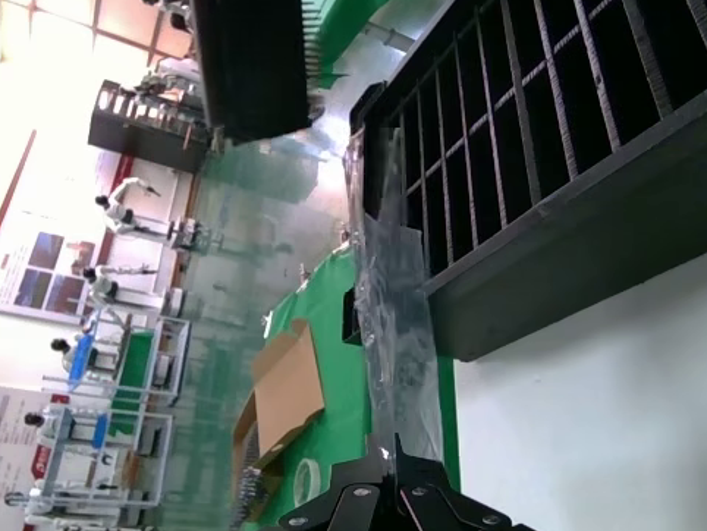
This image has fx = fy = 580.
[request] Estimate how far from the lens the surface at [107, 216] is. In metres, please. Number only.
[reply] 7.193
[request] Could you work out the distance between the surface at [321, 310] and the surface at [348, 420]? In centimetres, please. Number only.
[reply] 28.6
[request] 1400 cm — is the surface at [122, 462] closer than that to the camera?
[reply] yes
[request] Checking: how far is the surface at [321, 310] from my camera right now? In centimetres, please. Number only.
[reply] 120.6
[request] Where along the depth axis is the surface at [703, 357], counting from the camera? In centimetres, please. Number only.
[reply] 43.2
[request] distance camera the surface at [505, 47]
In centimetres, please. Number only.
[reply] 56.3
